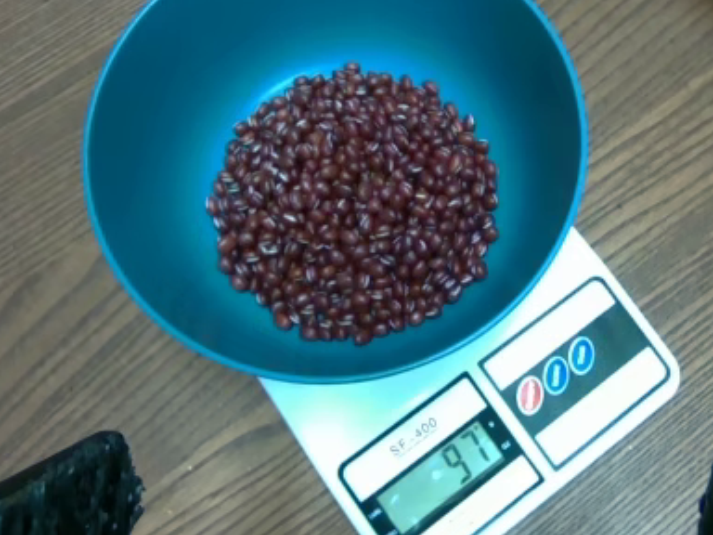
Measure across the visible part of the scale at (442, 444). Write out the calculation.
Physical span ~ 15.4 cm
Opposite edges: (332, 495), (629, 297)
Apparent span = sqrt((629 - 332)**2 + (495 - 297)**2) = 357 px
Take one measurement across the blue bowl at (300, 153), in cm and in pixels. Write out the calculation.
Physical span ~ 16.6 cm
Opposite edges: (82, 153), (587, 153)
Apparent span = 587 - 82 = 505 px
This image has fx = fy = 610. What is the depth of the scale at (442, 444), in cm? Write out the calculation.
Depth = focal length * physical span / apparent span = 610 * 15.4 / 357 = 26.3 cm
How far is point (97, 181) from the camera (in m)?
0.198
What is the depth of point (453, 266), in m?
0.246
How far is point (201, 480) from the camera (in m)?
0.265
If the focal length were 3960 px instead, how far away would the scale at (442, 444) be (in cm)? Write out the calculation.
Depth = focal length * physical span / apparent span = 3960 * 15.4 / 357 = 170.8 cm
